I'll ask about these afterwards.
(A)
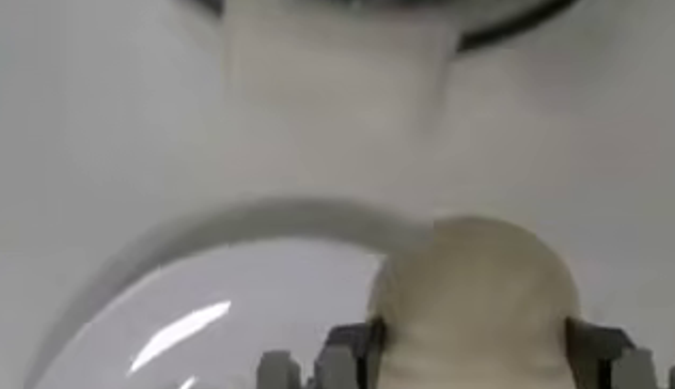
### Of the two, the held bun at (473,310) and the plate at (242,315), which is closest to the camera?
the held bun

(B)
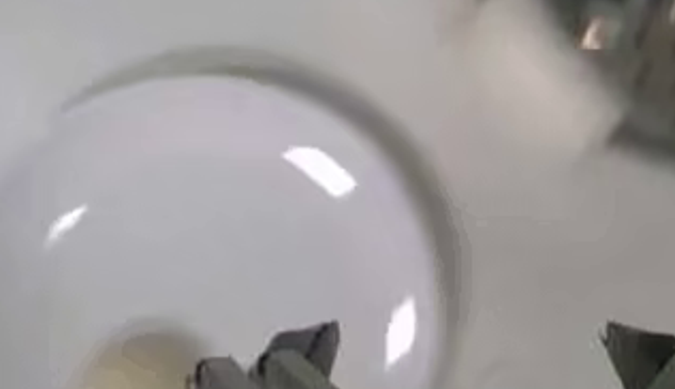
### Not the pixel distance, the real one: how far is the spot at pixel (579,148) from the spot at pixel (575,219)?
~5.3 centimeters

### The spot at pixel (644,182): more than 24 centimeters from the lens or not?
yes

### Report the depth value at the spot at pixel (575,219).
~50.3 centimeters

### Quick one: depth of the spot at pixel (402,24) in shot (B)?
~48.8 centimeters

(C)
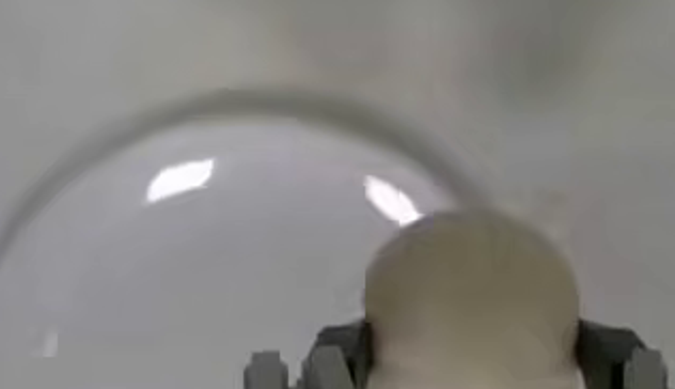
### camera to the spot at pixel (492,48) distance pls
~45.0 centimeters

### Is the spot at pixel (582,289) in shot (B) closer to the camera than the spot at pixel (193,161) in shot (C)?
no

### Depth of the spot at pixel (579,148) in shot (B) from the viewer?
~49.9 centimeters

